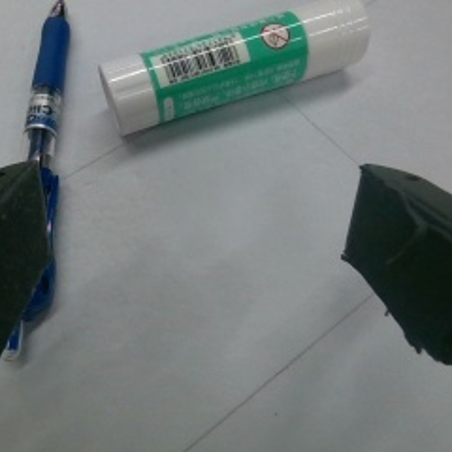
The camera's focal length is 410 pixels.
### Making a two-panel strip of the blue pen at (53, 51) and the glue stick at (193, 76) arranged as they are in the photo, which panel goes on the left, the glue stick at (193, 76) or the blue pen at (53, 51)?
the blue pen

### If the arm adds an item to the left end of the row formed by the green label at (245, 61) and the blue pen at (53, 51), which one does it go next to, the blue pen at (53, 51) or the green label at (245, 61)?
the blue pen

